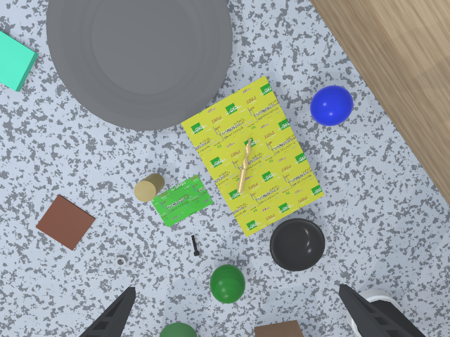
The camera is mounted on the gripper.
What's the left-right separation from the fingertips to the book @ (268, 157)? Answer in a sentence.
That's 6.4 cm right.

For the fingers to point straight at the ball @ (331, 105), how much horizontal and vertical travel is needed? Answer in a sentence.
14.1 cm right and 9.6 cm up should do it.

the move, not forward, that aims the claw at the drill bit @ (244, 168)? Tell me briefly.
2.7 cm right and 1.0 cm up, roughly.

